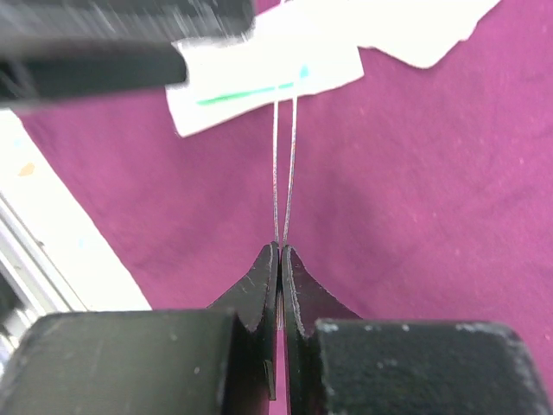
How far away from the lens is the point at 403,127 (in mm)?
192

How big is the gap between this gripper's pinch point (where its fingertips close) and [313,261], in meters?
0.063

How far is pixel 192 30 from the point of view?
73 mm

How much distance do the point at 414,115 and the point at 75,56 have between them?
16.5 centimetres

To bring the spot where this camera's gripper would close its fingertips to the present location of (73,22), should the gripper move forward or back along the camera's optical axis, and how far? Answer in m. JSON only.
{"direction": "back", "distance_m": 0.089}

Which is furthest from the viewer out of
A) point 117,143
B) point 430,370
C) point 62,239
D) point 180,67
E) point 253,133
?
point 62,239

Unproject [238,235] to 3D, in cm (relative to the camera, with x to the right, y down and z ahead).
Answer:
(-2.9, 1.5, 22.1)

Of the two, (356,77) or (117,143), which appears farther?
(117,143)

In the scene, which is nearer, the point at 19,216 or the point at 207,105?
the point at 207,105

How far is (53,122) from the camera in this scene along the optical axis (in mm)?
261

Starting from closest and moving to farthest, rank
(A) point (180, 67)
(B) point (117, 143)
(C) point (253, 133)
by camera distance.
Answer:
(A) point (180, 67) → (C) point (253, 133) → (B) point (117, 143)

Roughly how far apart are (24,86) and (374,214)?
171 millimetres

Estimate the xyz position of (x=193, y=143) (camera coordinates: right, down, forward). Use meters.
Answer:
(-0.061, -0.047, 0.229)

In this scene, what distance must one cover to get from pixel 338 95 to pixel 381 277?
0.110 metres

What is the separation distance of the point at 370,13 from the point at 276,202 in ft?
0.401

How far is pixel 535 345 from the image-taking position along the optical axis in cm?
17.6

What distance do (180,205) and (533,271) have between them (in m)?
0.213

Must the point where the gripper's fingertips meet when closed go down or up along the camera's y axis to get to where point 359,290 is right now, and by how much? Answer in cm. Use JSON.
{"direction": "down", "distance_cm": 2.8}

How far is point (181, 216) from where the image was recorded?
0.233m

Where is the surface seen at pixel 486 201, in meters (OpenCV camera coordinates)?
(0.110, -0.006, 0.182)

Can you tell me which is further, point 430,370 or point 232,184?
point 232,184

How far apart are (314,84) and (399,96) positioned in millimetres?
50

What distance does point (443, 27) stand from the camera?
7.12 inches

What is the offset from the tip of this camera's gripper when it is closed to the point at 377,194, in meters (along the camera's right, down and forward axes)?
(0.056, -0.029, 0.048)

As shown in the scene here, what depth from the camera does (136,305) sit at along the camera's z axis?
247mm

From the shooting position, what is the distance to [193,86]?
0.739 feet

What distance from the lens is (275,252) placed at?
13.3 cm
